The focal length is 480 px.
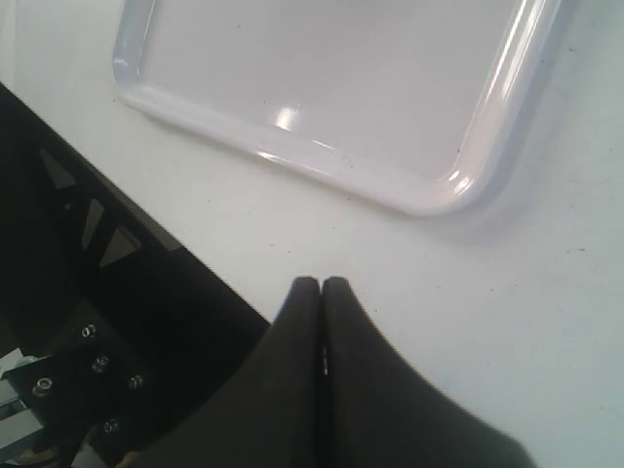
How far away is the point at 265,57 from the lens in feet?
1.002

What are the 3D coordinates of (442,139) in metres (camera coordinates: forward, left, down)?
(0.256, -0.070, -0.038)

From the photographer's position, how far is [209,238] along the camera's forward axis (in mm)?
322

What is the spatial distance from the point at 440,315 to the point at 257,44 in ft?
0.652

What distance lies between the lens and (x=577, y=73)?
0.758 feet

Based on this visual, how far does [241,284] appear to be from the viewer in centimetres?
30.9

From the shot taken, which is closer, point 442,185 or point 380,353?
point 380,353

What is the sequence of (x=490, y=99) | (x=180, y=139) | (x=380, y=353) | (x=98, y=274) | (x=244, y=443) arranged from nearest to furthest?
(x=244, y=443) < (x=380, y=353) < (x=490, y=99) < (x=180, y=139) < (x=98, y=274)

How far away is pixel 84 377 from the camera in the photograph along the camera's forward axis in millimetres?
310

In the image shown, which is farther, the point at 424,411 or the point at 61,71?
the point at 61,71

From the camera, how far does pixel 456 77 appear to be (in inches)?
10.01

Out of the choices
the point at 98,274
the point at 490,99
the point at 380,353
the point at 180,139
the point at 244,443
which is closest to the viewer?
the point at 244,443

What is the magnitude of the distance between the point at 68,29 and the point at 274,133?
0.212m

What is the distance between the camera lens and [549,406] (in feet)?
0.760

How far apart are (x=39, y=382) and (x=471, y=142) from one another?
284 mm

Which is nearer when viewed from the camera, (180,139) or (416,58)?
(416,58)

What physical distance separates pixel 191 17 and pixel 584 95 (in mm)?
248

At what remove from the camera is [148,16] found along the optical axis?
0.349m

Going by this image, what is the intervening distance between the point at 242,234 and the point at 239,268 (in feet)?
0.073

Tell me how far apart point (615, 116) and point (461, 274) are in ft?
0.336

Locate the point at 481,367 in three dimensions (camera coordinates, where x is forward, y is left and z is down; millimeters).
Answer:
(246, -86, 79)

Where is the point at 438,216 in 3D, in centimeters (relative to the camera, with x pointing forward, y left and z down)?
(25.8, -6.8, 0.3)

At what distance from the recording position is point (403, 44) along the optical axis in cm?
26.8
